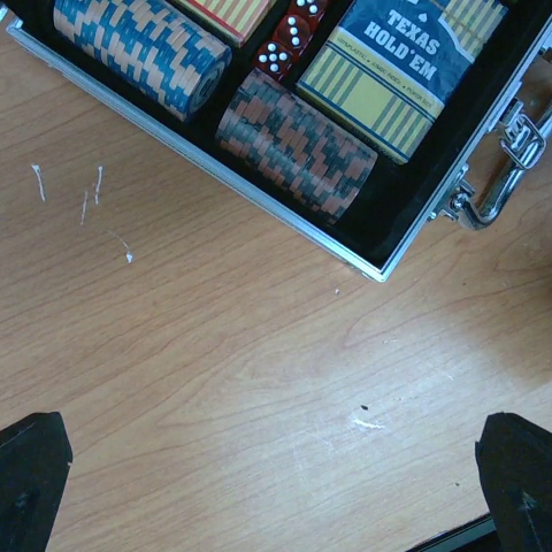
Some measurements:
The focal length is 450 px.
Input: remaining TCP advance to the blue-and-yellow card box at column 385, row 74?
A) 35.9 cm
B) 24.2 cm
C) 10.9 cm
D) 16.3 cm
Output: D) 16.3 cm
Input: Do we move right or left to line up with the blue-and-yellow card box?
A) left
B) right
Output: B) right
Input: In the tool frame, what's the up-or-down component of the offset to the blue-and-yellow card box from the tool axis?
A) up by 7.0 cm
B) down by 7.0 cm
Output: A) up by 7.0 cm
